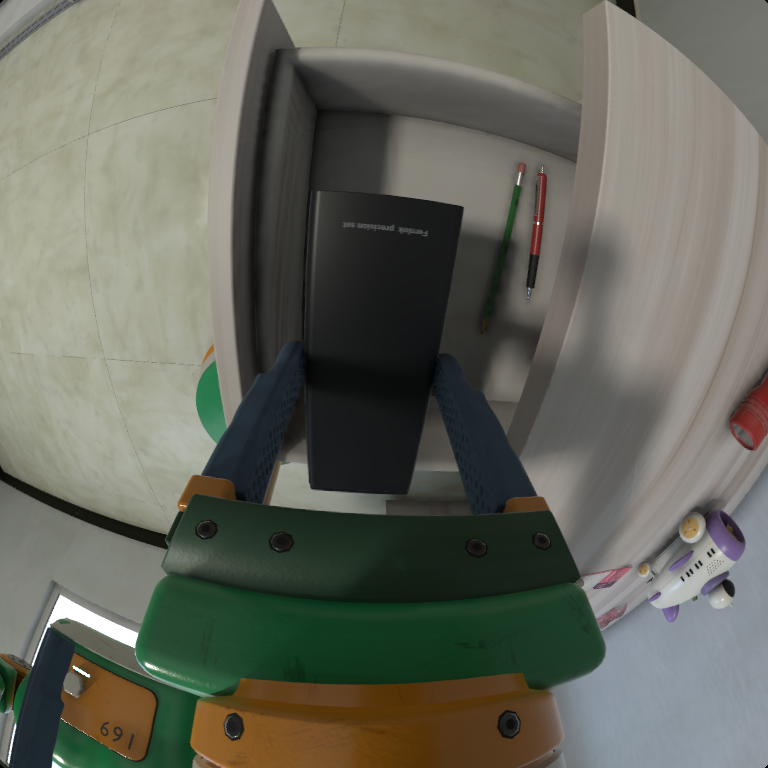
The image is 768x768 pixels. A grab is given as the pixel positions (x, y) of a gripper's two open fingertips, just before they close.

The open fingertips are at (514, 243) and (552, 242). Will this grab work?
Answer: Yes

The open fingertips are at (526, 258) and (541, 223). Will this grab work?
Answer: No

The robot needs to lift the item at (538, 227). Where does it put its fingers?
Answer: [[521, 230], [547, 234]]

